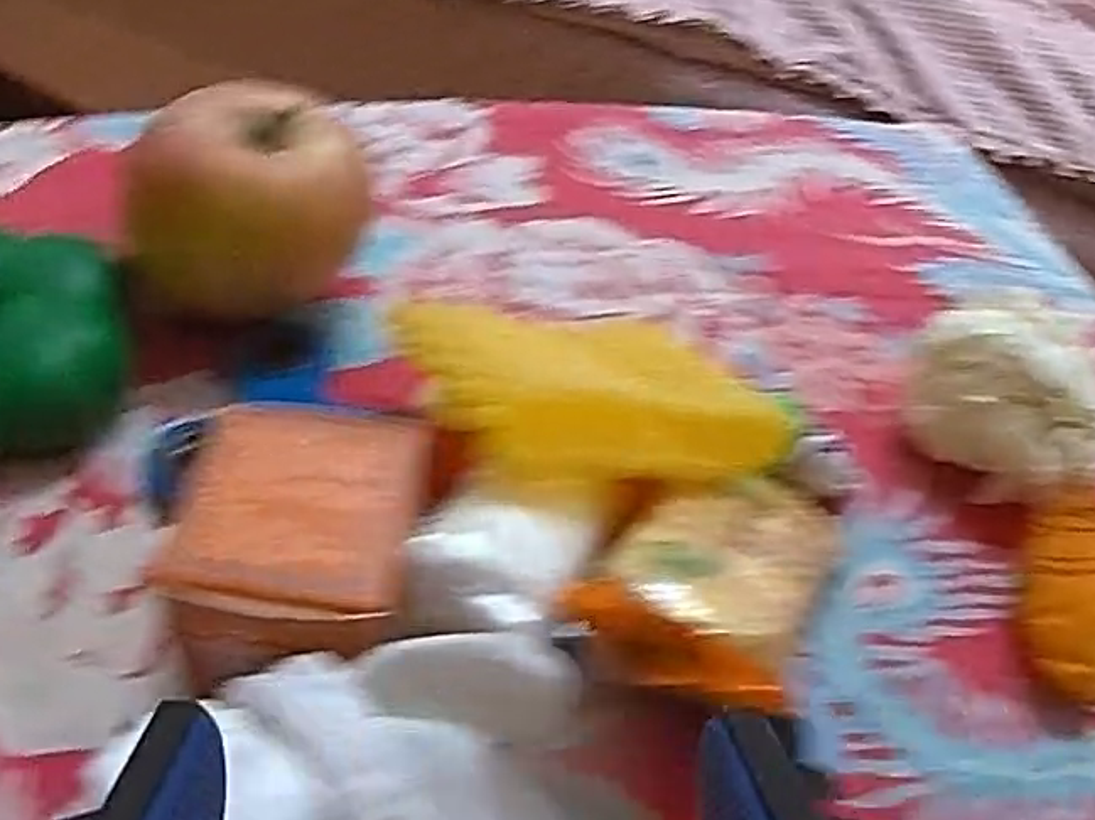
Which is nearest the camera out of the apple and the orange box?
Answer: orange box
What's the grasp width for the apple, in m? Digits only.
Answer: 0.068
